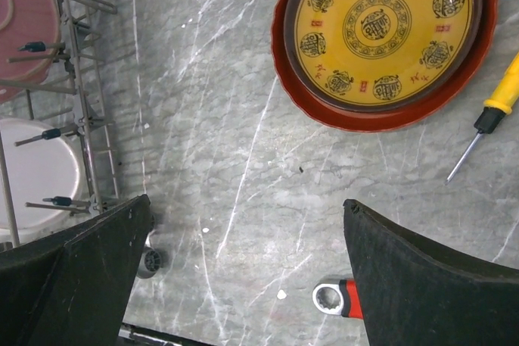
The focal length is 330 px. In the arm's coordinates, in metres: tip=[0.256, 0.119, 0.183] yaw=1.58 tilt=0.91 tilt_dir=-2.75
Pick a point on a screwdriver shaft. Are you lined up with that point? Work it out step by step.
Screwdriver shaft: at (479, 135)
Where the gripper would land if lowered vertically: (332, 174)
Error right in the image ≈ 0.113 m
Error up in the image ≈ 0.034 m
Image right, in the arm's axes = (cos(yaw), sin(yaw)) = (cos(1.58), sin(1.58)) = (-0.009, 1.000)
Image up, in the arm's axes = (-sin(yaw), cos(yaw)) = (-1.000, -0.009)
Move = error right × image right + error up × image up = 0.113 × (-0.009, 1.000) + 0.034 × (-1.000, -0.009) = (-0.035, 0.113) m
New position = tip + move = (0.256, 0.119) + (-0.035, 0.113) = (0.221, 0.232) m
Distance to move = √((-0.035)² + 0.113²) = 0.118 m
Lined up (within 0.02 m)? 0.118 ≥ 0.02, so no
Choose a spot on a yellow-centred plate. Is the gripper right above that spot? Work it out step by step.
Yellow-centred plate: at (379, 37)
Where the gripper would land if lowered vertically: (332, 174)
Error right in the image ≈ 0.040 m
Error up in the image ≈ 0.119 m
Image right, in the arm's axes = (cos(yaw), sin(yaw)) = (cos(1.58), sin(1.58)) = (-0.009, 1.000)
Image up, in the arm's axes = (-sin(yaw), cos(yaw)) = (-1.000, -0.009)
Move = error right × image right + error up × image up = 0.040 × (-0.009, 1.000) + 0.119 × (-1.000, -0.009) = (-0.119, 0.039) m
New position = tip + move = (0.256, 0.119) + (-0.119, 0.039) = (0.137, 0.158) m
Distance to move = √((-0.119)² + 0.039²) = 0.125 m
Lined up (within 0.02 m)? 0.125 ≥ 0.02, so no
